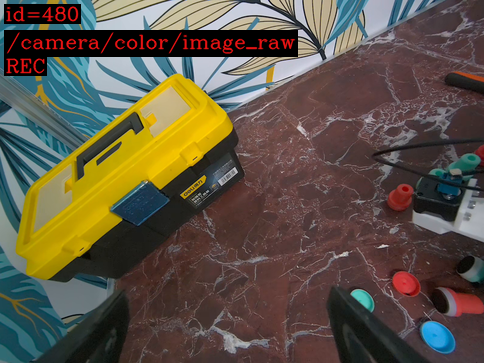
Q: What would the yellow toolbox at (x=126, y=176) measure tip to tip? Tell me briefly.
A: Probably 13.9 inches.
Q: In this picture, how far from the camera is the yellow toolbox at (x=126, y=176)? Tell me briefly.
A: 11.1 inches.
